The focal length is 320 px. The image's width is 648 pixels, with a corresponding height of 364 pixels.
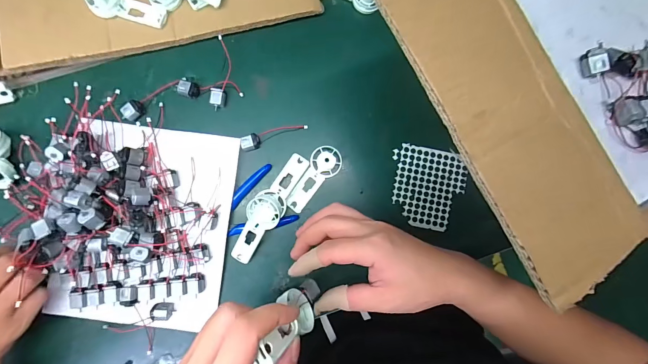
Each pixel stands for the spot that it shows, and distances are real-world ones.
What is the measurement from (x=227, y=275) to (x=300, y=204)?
0.127m

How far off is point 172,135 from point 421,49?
31.7 cm

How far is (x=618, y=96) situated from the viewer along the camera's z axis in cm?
30.1

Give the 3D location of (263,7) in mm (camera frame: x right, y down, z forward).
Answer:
(-80, -227, 413)

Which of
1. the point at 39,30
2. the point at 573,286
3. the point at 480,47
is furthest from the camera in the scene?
the point at 39,30

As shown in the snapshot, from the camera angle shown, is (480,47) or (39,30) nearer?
(480,47)

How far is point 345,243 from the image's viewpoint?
0.997ft

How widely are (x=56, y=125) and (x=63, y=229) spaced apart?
0.441 feet

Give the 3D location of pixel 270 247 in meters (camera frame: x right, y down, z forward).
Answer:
(-0.069, 0.084, 0.413)

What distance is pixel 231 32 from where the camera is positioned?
40.7 cm

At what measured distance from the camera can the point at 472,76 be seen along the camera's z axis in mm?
230

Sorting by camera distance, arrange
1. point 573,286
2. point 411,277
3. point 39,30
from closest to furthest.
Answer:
point 573,286 < point 411,277 < point 39,30

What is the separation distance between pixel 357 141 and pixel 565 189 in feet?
0.789

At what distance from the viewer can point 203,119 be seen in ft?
1.357

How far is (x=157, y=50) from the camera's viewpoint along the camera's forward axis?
1.322 ft

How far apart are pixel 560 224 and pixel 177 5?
18.33 inches

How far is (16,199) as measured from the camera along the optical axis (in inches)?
13.79

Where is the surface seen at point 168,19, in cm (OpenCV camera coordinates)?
(-19.7, -20.5, 39.6)

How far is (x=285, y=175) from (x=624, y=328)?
0.396m

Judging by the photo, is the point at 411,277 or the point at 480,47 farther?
the point at 411,277

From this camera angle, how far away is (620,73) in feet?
1.038

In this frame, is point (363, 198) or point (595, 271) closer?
point (595, 271)

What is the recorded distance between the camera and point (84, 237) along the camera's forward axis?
0.346 m
